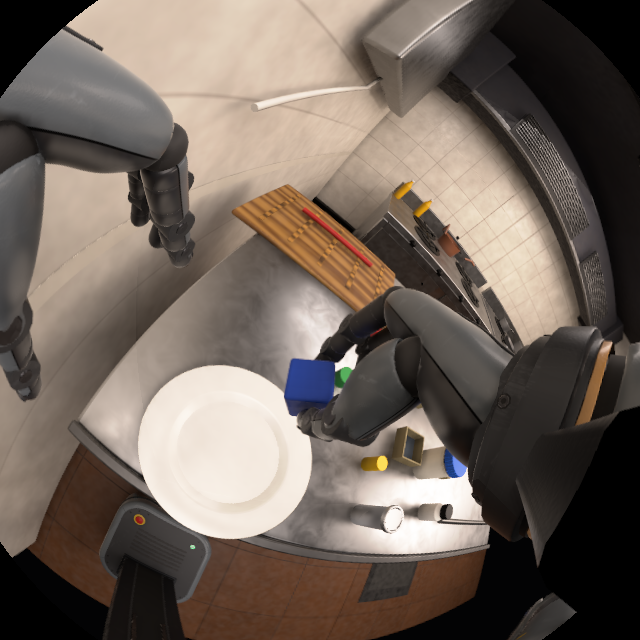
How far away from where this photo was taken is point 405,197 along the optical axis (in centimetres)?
213.0

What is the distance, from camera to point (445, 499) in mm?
530

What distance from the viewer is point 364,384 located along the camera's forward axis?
0.292ft

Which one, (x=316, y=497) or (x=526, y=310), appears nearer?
(x=316, y=497)

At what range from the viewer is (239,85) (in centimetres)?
32.8

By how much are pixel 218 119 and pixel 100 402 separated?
64.5 cm

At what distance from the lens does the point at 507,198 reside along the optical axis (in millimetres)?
1907

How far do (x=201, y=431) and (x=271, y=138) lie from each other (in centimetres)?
94.3

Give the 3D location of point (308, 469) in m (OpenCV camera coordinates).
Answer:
(-0.021, 0.272, 0.367)

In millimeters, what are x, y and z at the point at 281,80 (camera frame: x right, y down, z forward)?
(-109, -680, 410)

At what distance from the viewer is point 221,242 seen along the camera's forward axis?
3.689ft

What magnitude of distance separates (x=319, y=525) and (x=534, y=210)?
11.538 ft

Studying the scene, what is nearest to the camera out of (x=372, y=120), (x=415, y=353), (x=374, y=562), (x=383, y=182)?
(x=415, y=353)

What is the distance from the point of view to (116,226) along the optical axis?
35.9 cm

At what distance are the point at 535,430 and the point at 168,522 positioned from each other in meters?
1.112

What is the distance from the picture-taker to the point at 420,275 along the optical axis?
1.774 m

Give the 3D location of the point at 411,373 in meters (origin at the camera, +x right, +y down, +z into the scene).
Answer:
(0.033, 0.019, 0.078)

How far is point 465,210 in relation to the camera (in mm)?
2247

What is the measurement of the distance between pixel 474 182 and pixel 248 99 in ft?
8.956

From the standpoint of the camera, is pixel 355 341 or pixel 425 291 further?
pixel 425 291

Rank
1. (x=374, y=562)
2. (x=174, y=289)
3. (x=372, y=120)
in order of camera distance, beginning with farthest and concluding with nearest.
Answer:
(x=372, y=120)
(x=174, y=289)
(x=374, y=562)

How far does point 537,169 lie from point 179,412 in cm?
274.9

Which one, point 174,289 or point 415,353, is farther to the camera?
point 174,289
